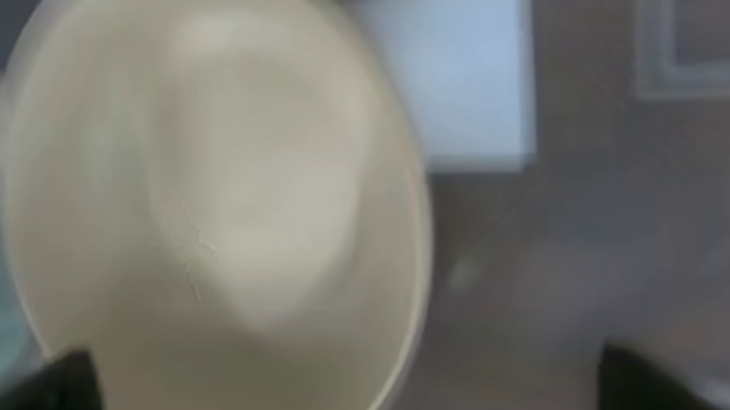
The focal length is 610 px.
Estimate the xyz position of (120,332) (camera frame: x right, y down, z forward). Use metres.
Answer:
(-0.107, 0.055, 0.262)

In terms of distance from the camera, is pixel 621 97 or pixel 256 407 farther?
pixel 256 407

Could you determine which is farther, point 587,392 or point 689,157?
point 587,392

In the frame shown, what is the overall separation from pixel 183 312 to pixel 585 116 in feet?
0.60

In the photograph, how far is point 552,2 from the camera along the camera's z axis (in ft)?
0.67

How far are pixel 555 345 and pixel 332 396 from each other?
0.273ft

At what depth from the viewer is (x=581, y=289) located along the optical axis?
0.22 meters

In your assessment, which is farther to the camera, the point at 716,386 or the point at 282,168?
the point at 282,168

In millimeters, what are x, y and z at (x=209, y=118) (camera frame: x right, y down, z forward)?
(-67, -38, 257)

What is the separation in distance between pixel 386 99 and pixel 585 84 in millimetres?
72

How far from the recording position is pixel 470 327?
24.0 cm

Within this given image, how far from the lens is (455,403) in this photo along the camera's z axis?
0.816 feet

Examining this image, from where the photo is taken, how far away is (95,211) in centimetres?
27.3

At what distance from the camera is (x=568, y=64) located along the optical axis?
20.7cm

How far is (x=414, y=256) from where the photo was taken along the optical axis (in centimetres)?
19.1

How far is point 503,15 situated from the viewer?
21.2cm

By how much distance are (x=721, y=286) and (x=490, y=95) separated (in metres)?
0.10

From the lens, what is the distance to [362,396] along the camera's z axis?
208mm

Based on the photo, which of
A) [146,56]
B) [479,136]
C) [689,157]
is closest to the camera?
[689,157]

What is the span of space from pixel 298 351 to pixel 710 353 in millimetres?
145

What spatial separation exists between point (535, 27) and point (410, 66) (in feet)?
0.15

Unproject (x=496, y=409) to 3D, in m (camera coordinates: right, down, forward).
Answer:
(0.050, 0.078, 0.242)

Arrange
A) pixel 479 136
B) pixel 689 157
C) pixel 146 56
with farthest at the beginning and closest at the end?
pixel 146 56 → pixel 479 136 → pixel 689 157
